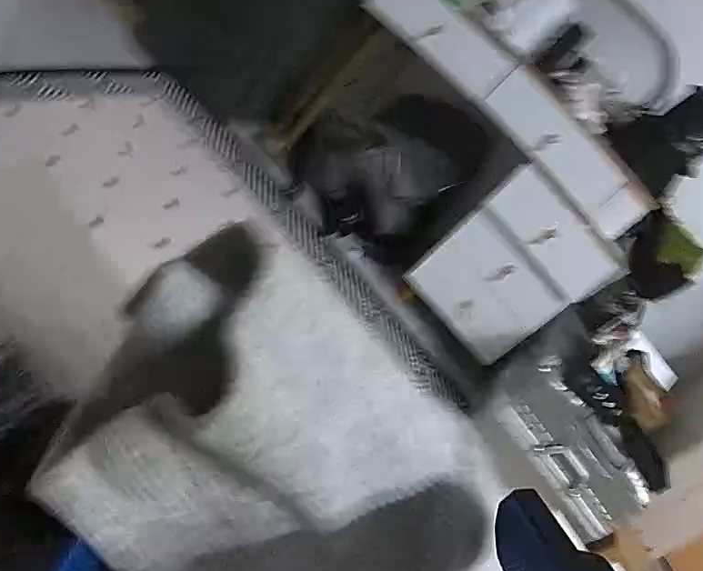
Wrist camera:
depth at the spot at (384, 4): 1.40 m
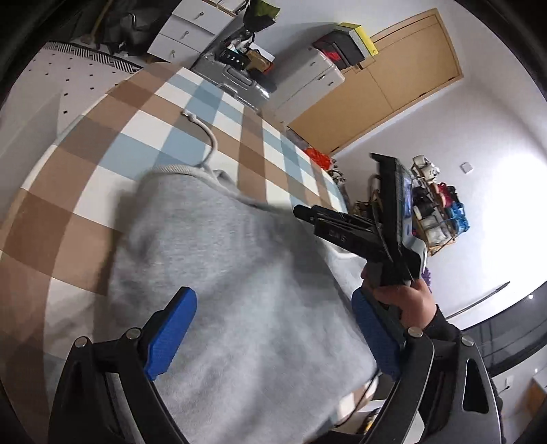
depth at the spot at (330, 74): 1.03 m
